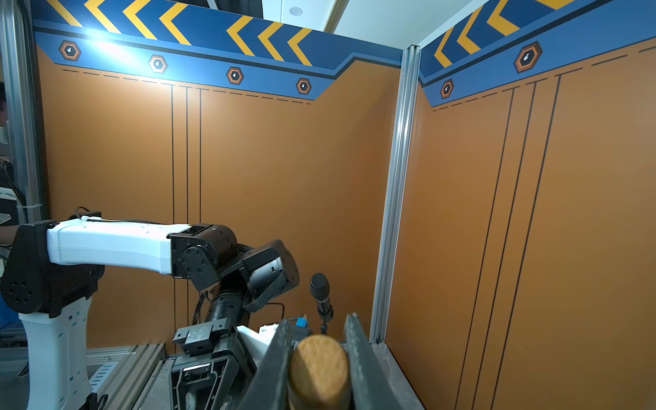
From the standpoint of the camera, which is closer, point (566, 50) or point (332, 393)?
point (332, 393)

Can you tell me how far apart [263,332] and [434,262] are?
0.501 metres

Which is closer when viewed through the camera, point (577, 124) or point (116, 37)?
point (577, 124)

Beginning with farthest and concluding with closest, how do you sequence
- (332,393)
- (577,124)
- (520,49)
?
(520,49) > (577,124) > (332,393)

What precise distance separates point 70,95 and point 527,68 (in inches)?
40.39

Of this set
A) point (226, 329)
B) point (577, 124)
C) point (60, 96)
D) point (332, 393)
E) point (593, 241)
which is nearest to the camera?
point (332, 393)

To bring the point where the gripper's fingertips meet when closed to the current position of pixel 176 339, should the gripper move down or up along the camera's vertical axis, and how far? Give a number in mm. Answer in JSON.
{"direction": "down", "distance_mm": 89}

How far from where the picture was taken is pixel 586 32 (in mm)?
334

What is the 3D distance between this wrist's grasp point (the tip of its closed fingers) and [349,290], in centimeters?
78.7

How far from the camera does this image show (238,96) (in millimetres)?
661

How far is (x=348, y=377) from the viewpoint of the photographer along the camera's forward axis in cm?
7.1

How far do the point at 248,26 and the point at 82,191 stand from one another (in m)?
0.619

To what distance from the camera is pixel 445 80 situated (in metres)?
0.607

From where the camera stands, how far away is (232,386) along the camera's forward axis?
0.250 m

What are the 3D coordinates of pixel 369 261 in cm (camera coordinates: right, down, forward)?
(17.6, 20.4, 82.8)

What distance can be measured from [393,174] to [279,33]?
1.714 feet

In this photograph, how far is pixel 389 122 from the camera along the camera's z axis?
761 mm

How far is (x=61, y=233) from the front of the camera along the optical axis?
304mm

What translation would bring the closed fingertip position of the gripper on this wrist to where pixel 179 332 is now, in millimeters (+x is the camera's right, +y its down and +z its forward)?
(-156, 85, 158)

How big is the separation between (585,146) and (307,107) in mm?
594

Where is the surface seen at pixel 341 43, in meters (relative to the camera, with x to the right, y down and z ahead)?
(0.061, -0.439, 0.689)

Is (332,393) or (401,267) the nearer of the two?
(332,393)

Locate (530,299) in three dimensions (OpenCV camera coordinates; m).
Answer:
(0.355, 0.156, 0.388)

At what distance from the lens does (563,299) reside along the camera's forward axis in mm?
346

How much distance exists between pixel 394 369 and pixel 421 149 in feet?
2.100

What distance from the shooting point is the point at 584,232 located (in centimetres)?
32.6

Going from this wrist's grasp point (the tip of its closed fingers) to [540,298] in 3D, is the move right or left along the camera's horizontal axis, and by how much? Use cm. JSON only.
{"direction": "right", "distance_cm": 35.8}
